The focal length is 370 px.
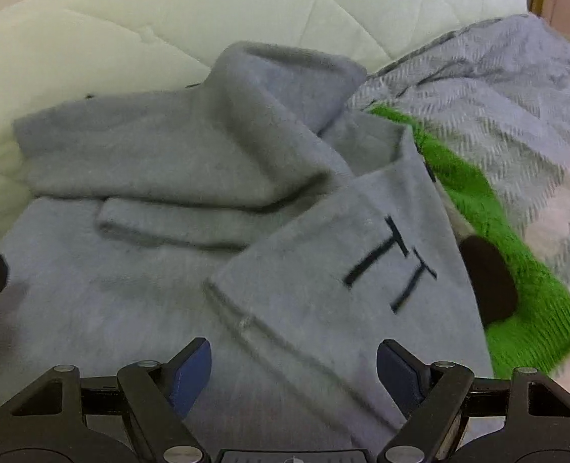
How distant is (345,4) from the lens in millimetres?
415

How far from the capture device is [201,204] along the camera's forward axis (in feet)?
0.724

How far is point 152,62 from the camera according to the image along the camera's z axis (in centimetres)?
31.5

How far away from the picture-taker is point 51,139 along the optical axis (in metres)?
0.250

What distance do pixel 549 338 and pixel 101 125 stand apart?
35.9 centimetres

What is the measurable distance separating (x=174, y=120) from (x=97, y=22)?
0.525 feet

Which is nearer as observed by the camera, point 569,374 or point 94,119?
point 569,374

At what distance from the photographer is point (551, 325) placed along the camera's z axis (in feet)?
0.665

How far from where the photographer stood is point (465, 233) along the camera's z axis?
0.248m

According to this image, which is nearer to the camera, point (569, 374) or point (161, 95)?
point (569, 374)

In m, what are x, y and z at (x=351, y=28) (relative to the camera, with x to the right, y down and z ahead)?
(0.085, -0.262, 0.425)

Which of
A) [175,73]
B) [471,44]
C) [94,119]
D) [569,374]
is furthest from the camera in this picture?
[471,44]

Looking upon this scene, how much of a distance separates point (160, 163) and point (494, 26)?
65.2cm

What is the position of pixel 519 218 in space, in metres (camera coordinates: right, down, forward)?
(0.206, -0.013, 0.283)

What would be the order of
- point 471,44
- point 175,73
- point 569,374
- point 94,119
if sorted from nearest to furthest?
point 569,374 → point 94,119 → point 175,73 → point 471,44

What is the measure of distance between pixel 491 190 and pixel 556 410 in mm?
286

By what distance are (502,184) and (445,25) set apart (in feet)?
1.178

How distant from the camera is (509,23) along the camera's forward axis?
0.563m

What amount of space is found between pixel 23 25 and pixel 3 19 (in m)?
0.028

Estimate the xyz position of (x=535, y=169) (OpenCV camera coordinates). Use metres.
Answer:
(0.264, -0.068, 0.327)

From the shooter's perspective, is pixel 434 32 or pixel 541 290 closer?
pixel 541 290

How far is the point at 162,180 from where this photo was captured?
22.1 cm

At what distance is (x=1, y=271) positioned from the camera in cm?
13.8
